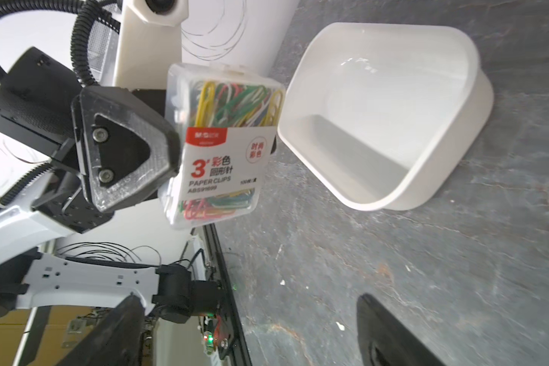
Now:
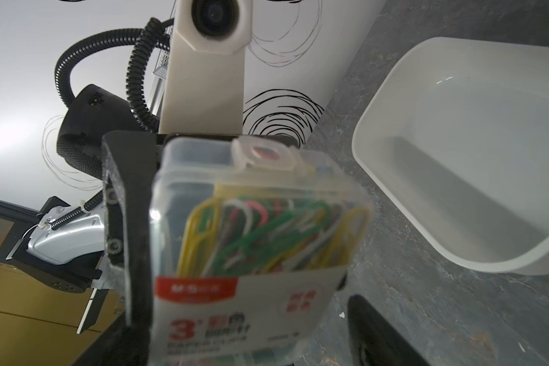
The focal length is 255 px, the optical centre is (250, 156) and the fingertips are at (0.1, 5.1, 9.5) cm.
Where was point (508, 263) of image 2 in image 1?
[388, 197]
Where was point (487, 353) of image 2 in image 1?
[387, 280]
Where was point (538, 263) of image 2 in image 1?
[407, 192]
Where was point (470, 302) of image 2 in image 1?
[374, 243]
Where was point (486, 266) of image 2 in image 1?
[375, 204]
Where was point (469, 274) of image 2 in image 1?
[371, 220]
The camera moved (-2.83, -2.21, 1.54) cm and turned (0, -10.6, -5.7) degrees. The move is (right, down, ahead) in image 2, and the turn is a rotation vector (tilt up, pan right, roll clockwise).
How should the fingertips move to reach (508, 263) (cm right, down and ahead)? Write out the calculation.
Match in image 1: (388, 197)
Lens distortion: small
Without the rotation = (388, 197) rotated by (0, 10.6, 5.7) degrees = (451, 220)
Disparity in x = 451 - 508 = -57 px
Pixels from centre = 451 - 250 = 201 px
Depth = (focal length * move right - pixels from centre * move ahead) / disparity = (255 * (-2.83) - 201 * 1.54) / (-57) = (-721.65 - 309.54) / (-57) = -1031.19 / (-57) = 18.1 cm
Right of the camera ~ 18.4 cm
Down from the camera ~ 7.1 cm
From the fingertips = (right, down, depth) - fingertips = (18.4, 7.1, 18.1) - (0.1, 5.1, 9.5) = (18.3, 2.0, 8.6) cm
Would the fingertips close on that exact spot? no
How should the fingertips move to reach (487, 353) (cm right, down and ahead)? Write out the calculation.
Match in image 1: (387, 280)
Lens distortion: small
Without the rotation = (387, 280) rotated by (0, 10.6, 5.7) degrees = (440, 313)
Disparity in x = 440 - 487 = -47 px
Pixels from centre = 440 - 250 = 190 px
Depth = (focal length * move right - pixels from centre * move ahead) / disparity = (255 * (-2.83) - 190 * 1.54) / (-47) = (-721.65 - 292.6) / (-47) = -1014.25 / (-47) = 21.6 cm
Right of the camera ~ 20.2 cm
Down from the camera ~ 15.5 cm
From the fingertips = (right, down, depth) - fingertips = (20.2, 15.5, 21.6) - (0.1, 5.1, 9.5) = (20.1, 10.4, 12.1) cm
Would the fingertips close on that exact spot? no
